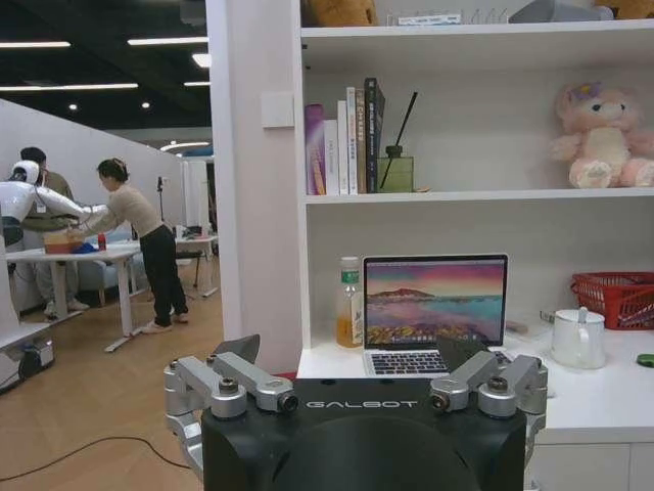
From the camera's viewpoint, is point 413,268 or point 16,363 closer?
point 413,268

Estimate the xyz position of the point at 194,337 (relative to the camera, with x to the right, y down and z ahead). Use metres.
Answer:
(-1.093, 0.708, 3.272)

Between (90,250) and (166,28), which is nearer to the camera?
(90,250)

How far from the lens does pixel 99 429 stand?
194.4 cm

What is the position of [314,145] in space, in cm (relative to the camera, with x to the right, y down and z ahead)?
(-3.2, -23.7, 91.1)

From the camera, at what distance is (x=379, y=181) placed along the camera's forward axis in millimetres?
977

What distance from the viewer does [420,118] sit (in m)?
1.077

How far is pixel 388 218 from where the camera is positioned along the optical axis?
3.644 ft

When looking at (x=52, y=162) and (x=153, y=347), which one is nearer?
(x=153, y=347)

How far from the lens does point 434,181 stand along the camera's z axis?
109.8 centimetres

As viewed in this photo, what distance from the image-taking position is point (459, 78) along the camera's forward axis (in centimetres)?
106.3

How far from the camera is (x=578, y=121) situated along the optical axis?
3.268 ft

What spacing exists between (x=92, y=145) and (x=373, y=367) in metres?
4.807

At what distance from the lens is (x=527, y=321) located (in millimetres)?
1073

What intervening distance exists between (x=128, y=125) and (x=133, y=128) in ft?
0.274

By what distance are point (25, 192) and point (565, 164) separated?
10.075 feet

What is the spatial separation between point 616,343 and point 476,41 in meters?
0.741
